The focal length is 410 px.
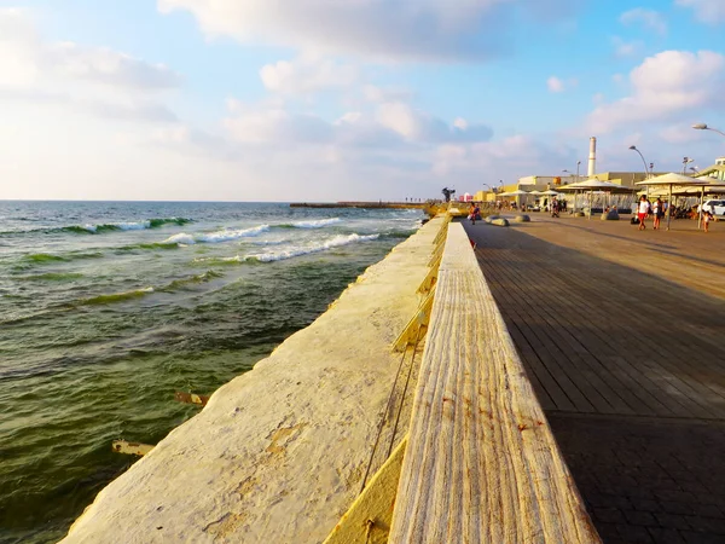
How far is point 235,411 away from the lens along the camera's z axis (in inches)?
146

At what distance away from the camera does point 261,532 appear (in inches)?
89.7

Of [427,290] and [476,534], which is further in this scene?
[427,290]

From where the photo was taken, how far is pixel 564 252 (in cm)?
1207

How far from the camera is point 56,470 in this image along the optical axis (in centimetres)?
400

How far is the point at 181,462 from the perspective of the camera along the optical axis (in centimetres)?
301

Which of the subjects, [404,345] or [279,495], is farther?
[404,345]

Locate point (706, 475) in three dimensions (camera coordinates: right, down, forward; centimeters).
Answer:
(206, 122, 248)

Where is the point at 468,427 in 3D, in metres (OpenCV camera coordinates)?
(0.38, 0.55, 1.48)

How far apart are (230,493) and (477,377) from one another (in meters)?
1.79

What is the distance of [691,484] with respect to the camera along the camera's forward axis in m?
2.41

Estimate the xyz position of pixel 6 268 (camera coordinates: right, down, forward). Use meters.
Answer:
(-14.55, -0.12, 16.91)

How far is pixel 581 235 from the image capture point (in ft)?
55.5

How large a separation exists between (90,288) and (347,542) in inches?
557

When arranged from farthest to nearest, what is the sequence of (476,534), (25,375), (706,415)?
(25,375), (706,415), (476,534)

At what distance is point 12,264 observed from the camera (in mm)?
18078

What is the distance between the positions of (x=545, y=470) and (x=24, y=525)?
13.9ft

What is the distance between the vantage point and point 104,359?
682 centimetres

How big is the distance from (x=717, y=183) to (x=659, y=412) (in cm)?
2285

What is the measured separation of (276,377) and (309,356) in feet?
2.32

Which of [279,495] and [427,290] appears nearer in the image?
[279,495]

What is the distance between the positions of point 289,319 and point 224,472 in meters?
6.42

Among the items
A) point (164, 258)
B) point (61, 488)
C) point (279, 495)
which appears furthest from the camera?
point (164, 258)
